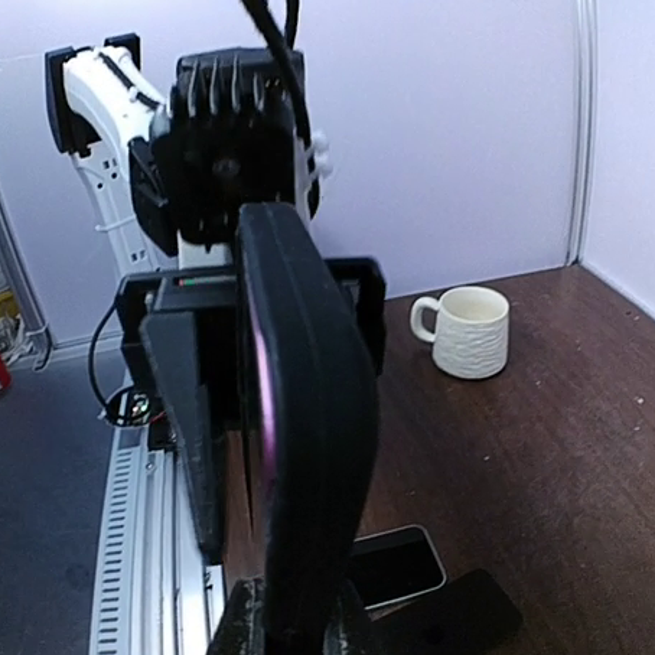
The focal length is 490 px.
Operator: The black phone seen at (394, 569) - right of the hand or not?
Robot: yep
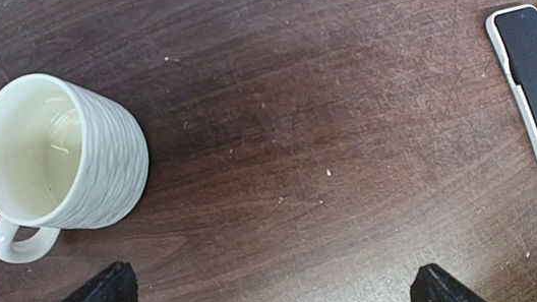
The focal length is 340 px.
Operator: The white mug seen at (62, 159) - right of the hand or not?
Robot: nope
